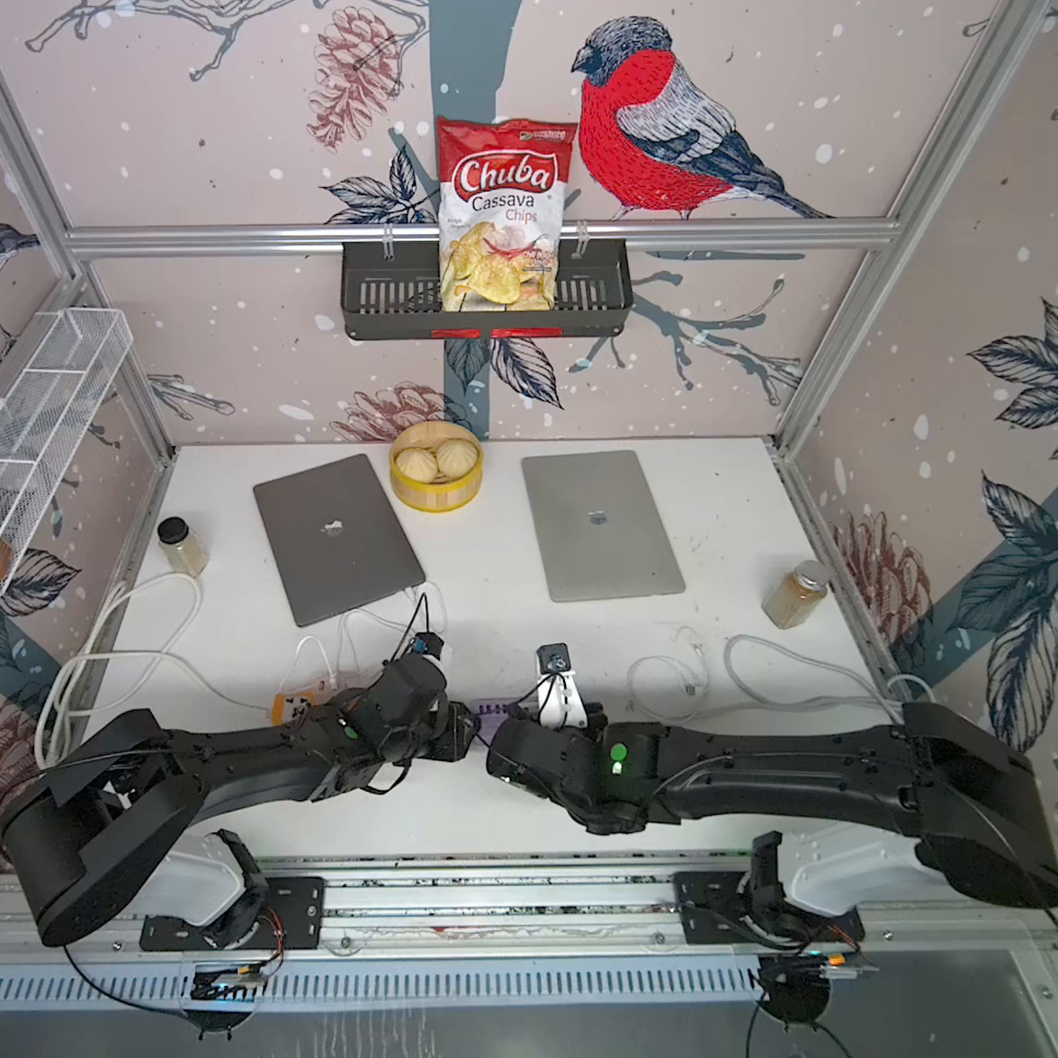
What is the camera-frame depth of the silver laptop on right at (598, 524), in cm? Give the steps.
Physical span ≈ 21.6 cm
Opposite edges: (537, 537), (658, 512)
Span in pixels = √((658 − 537)² + (537 − 512)²) = 124 px
Focal length ≈ 650 px
Distance = focal length × physical span / span in pixels = 650 × 21.6 / 124 = 113.2 cm
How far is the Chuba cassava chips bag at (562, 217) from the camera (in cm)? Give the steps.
Physical span ≈ 24.5 cm
Opposite edges: (547, 312), (576, 122)
Span in pixels = √((576 − 547)² + (312 − 122)²) = 192 px
Distance = focal length × physical span / span in pixels = 650 × 24.5 / 192 = 82.9 cm
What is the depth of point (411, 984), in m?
0.707
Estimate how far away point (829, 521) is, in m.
1.152
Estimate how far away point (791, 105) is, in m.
0.850
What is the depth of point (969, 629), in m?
0.858
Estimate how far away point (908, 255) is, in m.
0.950
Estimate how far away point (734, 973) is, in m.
0.709
